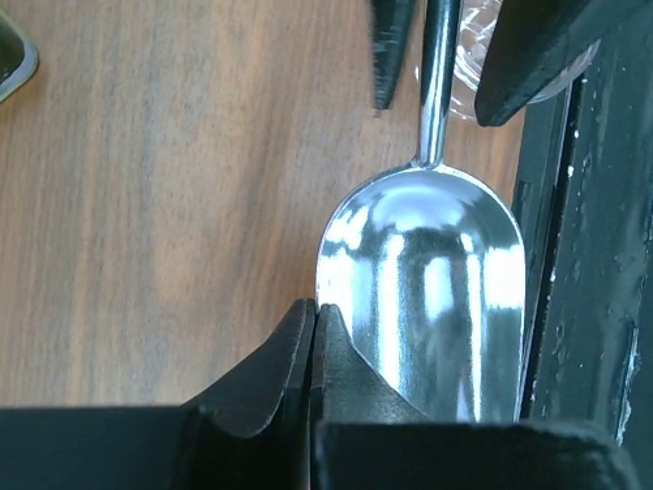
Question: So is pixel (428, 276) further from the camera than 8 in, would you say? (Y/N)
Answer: N

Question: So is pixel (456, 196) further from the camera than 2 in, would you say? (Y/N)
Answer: Y

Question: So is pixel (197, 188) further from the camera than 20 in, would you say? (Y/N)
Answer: N

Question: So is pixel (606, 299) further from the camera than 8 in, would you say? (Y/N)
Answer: Y

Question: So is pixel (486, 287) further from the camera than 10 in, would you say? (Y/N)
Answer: N

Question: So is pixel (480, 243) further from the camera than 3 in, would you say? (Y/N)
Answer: Y

